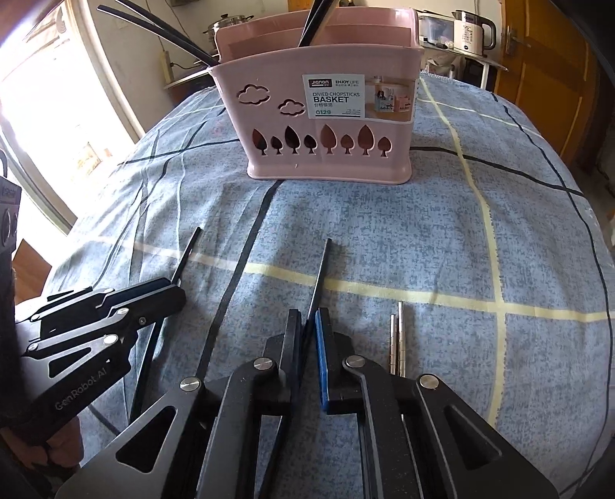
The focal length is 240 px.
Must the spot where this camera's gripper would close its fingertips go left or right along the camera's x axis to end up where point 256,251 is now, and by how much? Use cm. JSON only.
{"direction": "left", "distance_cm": 3.4}

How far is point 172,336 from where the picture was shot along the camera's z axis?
0.131m

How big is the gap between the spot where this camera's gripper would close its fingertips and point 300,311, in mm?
8

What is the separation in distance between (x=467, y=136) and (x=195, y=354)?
0.328 meters

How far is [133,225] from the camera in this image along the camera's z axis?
0.650ft

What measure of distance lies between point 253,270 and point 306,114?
4.41 inches

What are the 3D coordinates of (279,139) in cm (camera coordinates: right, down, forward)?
(-2.1, -9.2, 16.8)

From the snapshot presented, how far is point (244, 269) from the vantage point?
0.491ft

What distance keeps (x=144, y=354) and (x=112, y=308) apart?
4.6 centimetres

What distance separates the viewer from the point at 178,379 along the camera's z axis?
0.116 meters

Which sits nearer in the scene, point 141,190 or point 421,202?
point 421,202

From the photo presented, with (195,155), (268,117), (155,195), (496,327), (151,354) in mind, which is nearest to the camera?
(496,327)

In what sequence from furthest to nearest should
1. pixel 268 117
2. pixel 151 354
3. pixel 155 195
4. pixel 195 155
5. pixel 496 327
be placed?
pixel 195 155 > pixel 155 195 > pixel 268 117 > pixel 151 354 > pixel 496 327

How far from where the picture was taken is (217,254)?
0.526ft

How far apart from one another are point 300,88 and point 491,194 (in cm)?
17.0

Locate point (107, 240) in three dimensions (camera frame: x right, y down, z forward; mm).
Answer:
(-227, -20, 199)

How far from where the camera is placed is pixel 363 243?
0.479 feet

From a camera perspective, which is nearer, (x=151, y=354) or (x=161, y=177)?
(x=151, y=354)

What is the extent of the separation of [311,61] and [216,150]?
169 millimetres

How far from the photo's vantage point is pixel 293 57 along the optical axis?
10.3cm

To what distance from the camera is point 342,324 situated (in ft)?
0.399

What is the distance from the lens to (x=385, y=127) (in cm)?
13.7

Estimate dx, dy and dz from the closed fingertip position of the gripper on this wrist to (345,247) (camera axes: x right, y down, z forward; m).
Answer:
(0.023, -0.043, 0.017)

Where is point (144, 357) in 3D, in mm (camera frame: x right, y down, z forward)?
(-111, 69, 124)

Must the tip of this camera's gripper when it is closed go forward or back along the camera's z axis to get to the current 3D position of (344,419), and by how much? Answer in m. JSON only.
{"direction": "back", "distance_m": 0.034}

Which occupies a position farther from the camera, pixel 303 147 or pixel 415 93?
pixel 303 147

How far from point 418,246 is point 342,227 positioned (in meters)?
0.051
